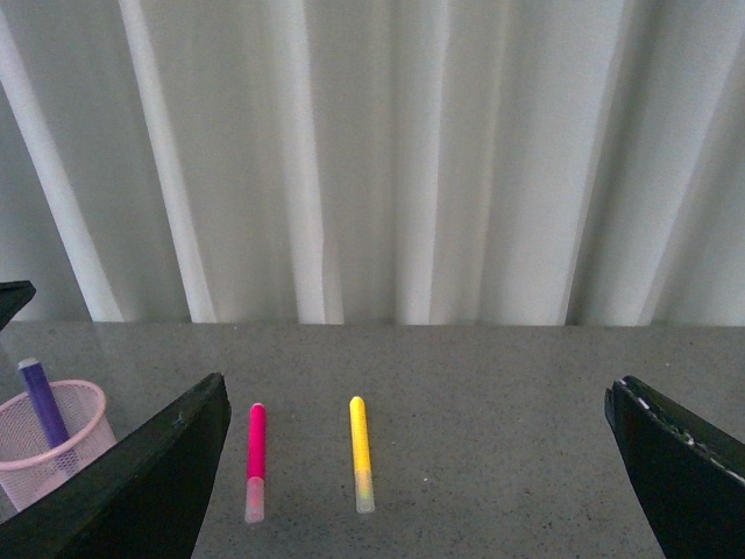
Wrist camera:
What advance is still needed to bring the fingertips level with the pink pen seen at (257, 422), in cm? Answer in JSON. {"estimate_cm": 26.1}
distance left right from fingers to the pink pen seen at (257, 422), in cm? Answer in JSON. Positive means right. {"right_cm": -12.6}
